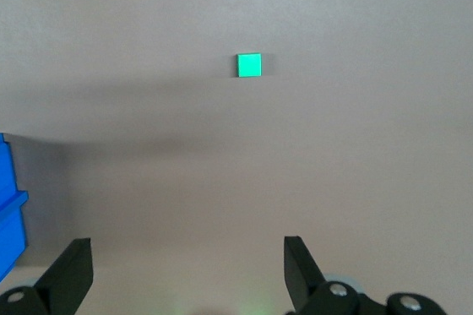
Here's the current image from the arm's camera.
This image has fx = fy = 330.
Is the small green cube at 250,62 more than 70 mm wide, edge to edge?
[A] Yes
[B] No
B
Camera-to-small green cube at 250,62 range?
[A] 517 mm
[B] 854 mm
A
